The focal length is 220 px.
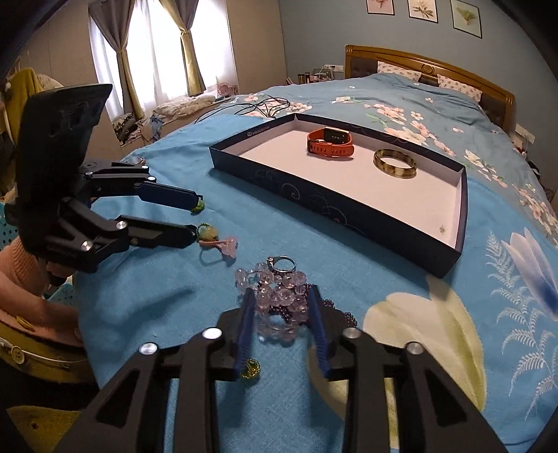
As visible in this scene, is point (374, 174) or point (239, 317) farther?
point (374, 174)

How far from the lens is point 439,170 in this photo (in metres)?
0.22

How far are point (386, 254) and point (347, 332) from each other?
0.334ft

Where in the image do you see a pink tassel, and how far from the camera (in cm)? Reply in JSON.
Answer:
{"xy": [229, 247], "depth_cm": 17.1}

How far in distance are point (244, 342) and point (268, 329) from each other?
0.05 meters

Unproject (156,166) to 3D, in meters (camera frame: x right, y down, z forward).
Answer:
(-0.217, -0.131, 0.314)

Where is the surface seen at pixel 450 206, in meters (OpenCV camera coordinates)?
(0.194, -0.040, 0.185)

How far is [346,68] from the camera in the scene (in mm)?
1677

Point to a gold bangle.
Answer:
(395,164)

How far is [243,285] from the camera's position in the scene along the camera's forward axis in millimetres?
144

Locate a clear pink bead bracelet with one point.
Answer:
(279, 296)

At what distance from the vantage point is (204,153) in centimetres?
31.4

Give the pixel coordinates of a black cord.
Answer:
(268,107)

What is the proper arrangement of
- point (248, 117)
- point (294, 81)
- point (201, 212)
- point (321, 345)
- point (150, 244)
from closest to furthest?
point (321, 345), point (150, 244), point (201, 212), point (248, 117), point (294, 81)

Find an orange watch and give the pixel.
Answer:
(330, 143)

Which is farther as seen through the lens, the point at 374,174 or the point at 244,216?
the point at 374,174

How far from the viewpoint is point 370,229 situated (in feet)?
0.52

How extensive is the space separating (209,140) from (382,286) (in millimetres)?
362

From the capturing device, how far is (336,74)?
185.4 centimetres

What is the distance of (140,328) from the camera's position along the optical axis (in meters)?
0.13

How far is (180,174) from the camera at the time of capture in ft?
0.91

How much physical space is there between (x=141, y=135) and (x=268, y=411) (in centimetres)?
220.8

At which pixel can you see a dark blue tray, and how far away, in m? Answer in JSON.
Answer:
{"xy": [335, 209], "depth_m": 0.173}
